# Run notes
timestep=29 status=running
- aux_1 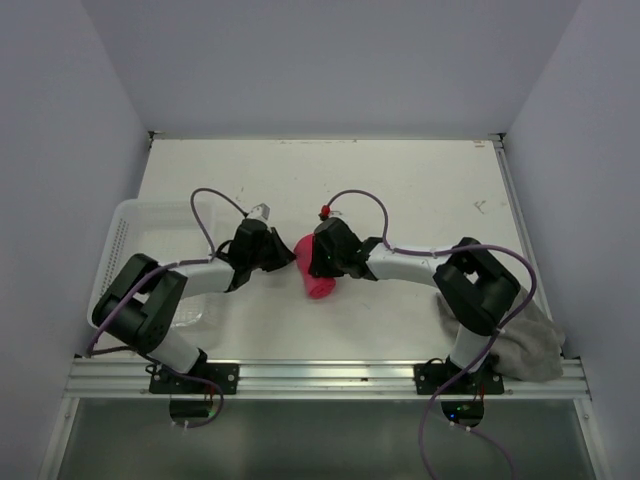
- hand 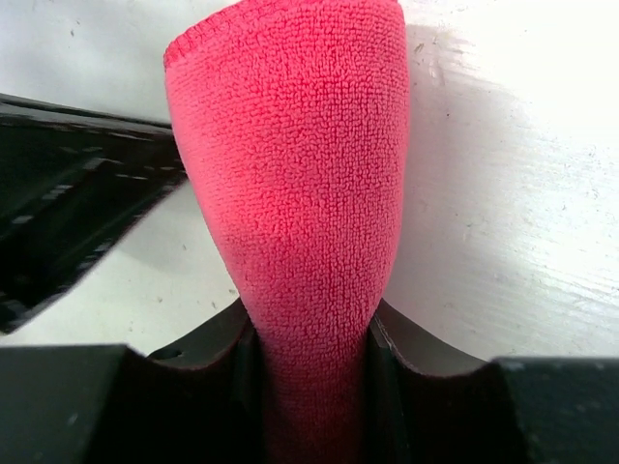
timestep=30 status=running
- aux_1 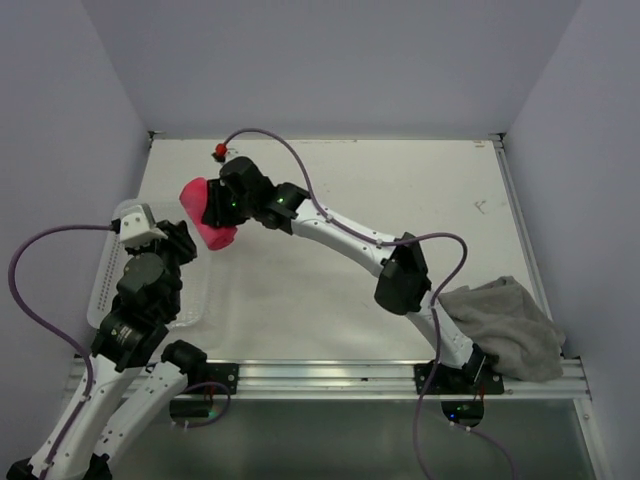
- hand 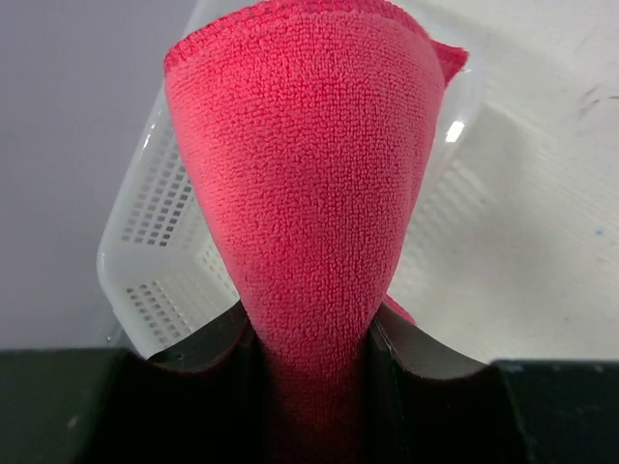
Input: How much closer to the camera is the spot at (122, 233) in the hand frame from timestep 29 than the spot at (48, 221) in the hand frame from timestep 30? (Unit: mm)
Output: 279 mm
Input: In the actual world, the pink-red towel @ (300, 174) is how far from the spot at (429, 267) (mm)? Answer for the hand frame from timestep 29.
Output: 82 mm
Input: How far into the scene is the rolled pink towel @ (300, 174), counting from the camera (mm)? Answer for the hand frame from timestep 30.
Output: 81 mm
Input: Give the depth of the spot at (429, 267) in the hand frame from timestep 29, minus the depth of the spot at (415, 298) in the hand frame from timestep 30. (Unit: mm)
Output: -178 mm
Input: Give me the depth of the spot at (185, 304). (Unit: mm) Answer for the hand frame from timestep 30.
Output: 425 mm
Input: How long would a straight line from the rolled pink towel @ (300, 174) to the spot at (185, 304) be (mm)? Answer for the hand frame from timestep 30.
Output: 384 mm
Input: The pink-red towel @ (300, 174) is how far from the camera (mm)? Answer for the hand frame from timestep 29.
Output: 87 mm
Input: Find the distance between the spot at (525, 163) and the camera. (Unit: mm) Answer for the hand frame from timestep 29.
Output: 126 mm
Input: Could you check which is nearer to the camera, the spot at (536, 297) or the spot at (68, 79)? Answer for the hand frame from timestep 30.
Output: The spot at (536, 297)
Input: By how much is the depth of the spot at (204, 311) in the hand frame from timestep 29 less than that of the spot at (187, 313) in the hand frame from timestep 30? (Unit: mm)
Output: 217 mm
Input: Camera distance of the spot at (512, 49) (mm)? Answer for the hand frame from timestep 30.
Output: 289 mm
